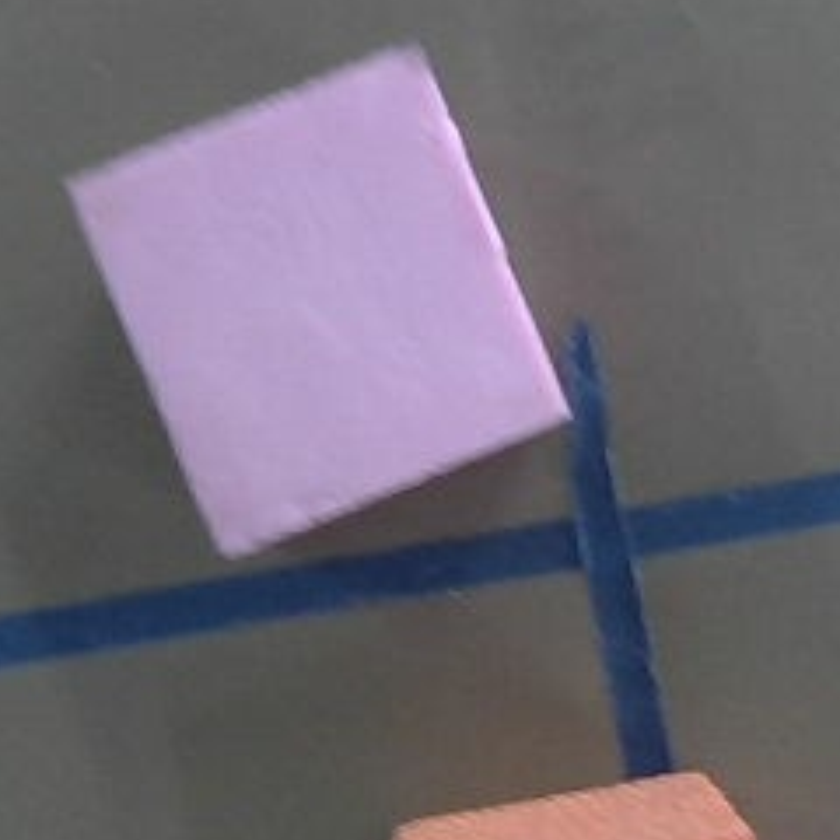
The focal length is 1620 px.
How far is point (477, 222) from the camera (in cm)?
26.0
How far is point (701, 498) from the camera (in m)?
0.311
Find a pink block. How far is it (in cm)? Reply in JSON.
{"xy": [302, 257], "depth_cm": 25.8}
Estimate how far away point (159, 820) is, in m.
0.306
